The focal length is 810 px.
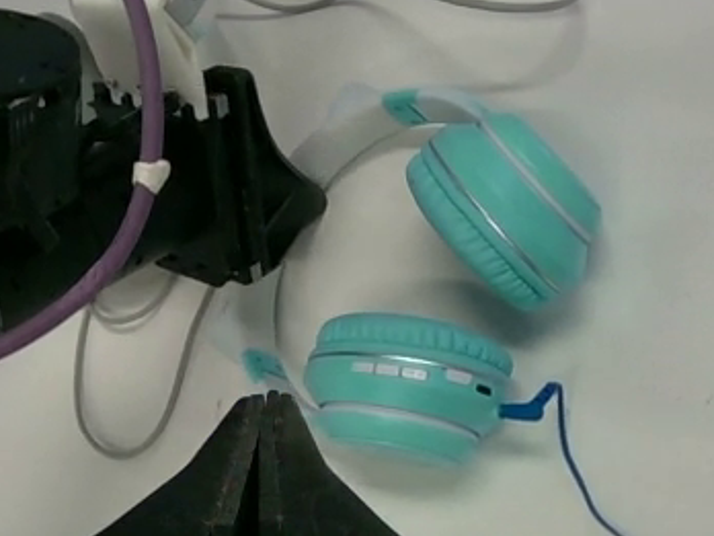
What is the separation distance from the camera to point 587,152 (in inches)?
15.31

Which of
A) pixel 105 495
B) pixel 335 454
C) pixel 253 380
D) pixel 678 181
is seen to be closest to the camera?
pixel 678 181

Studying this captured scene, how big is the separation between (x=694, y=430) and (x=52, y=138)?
265 mm

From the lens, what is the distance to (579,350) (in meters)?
0.362

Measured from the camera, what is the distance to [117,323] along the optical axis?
1.686ft

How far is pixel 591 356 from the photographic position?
0.358 metres

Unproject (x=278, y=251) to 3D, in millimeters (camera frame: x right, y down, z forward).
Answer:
(-41, -8, 415)

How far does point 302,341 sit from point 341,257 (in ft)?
0.164

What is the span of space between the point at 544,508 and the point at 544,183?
137 mm

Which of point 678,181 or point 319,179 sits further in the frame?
point 319,179

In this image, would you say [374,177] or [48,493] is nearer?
[374,177]

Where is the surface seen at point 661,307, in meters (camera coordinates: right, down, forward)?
(0.128, 0.017, 0.350)

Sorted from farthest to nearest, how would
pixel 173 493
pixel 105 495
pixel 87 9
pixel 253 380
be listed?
1. pixel 105 495
2. pixel 253 380
3. pixel 87 9
4. pixel 173 493

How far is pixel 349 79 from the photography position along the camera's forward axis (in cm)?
47.8

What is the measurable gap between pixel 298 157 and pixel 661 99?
0.653 feet

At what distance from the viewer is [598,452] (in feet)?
1.129

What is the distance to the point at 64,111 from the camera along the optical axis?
254mm

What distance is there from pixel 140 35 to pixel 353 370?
151 millimetres

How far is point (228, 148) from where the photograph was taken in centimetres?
35.1

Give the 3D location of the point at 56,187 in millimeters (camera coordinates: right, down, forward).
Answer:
(-102, -27, 270)

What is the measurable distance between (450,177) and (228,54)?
0.235 m

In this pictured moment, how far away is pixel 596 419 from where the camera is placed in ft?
1.144

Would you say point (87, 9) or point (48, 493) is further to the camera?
point (48, 493)
